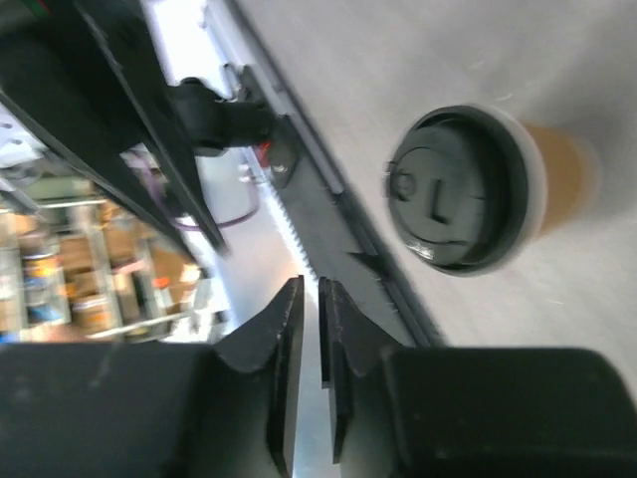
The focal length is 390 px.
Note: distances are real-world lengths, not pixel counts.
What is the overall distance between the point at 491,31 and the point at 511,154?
0.148 metres

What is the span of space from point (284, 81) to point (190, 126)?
0.141 m

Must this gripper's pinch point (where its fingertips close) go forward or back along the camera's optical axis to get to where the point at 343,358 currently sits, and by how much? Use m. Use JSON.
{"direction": "back", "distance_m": 0.075}

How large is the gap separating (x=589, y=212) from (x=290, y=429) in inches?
8.98

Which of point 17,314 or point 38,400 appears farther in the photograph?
point 17,314

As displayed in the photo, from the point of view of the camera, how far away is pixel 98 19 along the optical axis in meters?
0.146

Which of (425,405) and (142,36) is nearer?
(425,405)

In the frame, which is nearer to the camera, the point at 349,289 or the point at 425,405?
the point at 425,405

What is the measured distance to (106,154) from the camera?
16.9 centimetres

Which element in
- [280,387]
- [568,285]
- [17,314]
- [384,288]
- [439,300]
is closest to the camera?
[280,387]

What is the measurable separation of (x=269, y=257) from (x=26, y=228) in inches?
146.65

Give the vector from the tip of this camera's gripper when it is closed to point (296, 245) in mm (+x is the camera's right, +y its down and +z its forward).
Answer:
(-31, -8, 401)

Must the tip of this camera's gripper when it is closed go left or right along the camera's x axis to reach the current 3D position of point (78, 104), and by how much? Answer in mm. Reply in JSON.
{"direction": "left", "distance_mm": 95}

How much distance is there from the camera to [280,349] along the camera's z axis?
0.267ft

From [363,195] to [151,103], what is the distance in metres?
0.272

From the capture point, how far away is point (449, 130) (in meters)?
0.187

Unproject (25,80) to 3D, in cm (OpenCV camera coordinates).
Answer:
(-10.9, -5.9, 14.3)

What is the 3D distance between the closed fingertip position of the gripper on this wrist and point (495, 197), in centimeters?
9.3

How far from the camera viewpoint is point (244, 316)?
30.71 inches

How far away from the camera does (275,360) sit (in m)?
0.074

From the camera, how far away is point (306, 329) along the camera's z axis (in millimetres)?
565

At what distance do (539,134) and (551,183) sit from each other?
0.102 feet

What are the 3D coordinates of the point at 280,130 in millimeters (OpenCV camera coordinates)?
(-54, -147, 530)

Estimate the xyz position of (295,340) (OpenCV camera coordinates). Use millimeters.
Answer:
(-7, 29, 113)

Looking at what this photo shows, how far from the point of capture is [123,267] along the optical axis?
11.693 feet

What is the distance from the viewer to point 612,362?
23.8 cm

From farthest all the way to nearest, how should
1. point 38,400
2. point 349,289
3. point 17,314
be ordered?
point 17,314 > point 349,289 > point 38,400
